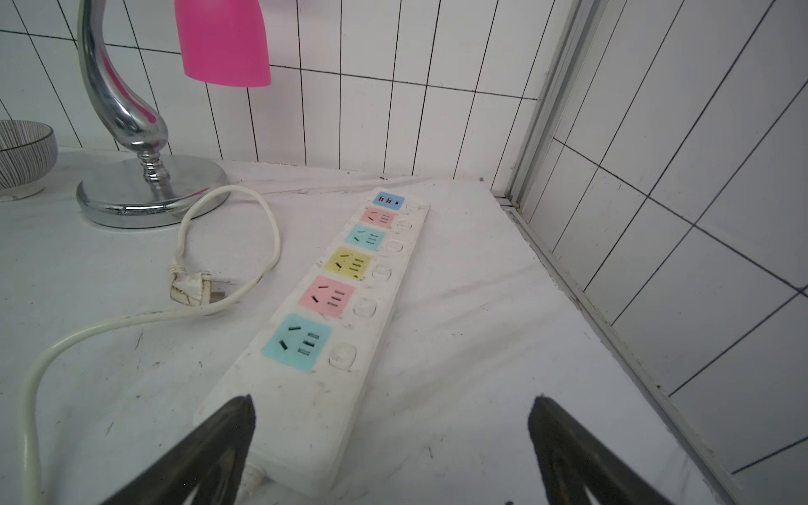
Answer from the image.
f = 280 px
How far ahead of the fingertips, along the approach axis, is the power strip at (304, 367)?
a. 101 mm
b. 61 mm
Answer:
b. 61 mm
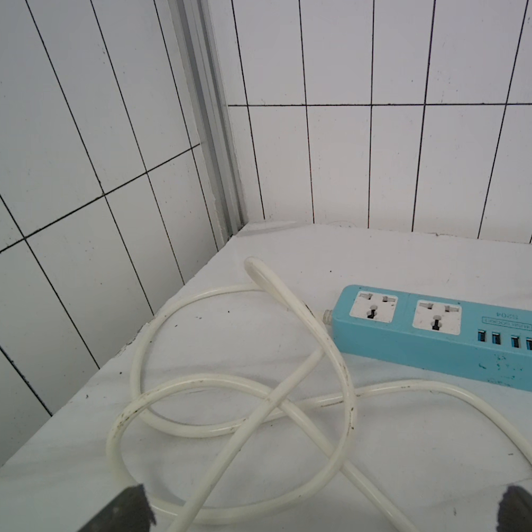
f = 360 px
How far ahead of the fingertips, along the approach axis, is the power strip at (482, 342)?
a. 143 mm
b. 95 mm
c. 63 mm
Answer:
a. 143 mm
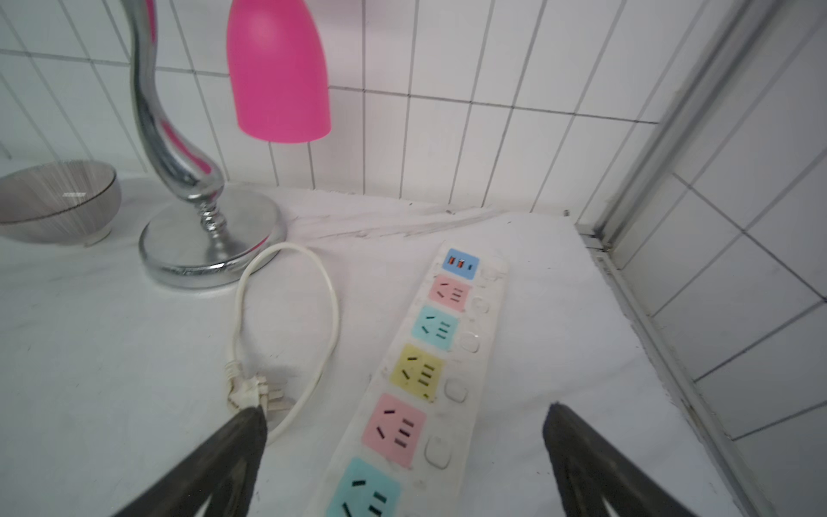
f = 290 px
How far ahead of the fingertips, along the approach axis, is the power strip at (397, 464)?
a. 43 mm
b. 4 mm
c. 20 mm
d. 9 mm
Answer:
a. 43 mm
